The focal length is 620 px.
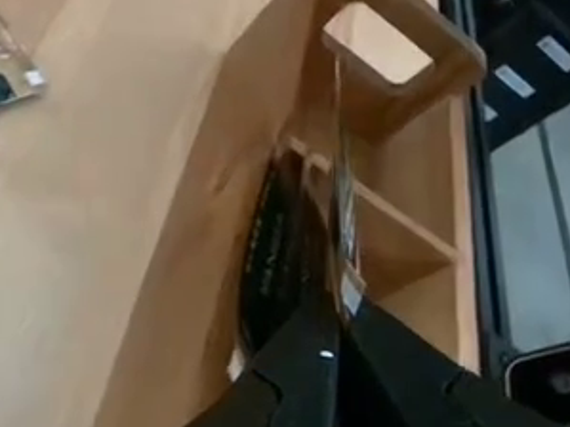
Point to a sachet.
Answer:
[346,225]

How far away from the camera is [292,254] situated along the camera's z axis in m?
0.12

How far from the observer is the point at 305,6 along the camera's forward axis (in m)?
0.19

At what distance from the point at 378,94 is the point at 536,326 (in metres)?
1.88

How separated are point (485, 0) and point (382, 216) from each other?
45.9 centimetres

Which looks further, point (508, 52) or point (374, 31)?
point (508, 52)

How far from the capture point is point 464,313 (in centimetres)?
17.2

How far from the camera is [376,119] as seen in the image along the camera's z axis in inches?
9.60

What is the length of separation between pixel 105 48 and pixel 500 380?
0.18 m

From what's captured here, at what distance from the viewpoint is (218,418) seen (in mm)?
62

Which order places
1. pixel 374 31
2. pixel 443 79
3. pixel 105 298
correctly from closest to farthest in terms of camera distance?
pixel 105 298
pixel 443 79
pixel 374 31

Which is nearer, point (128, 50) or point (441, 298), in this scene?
point (441, 298)

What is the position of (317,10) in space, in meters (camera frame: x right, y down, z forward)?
(0.011, -0.068, 0.208)

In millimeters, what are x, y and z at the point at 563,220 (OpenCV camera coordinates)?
(1067, 26, 2416)

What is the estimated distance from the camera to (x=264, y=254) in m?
0.12

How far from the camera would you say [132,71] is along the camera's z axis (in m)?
0.20

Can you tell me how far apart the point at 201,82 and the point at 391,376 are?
6.61 inches

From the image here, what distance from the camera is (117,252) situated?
0.17 metres
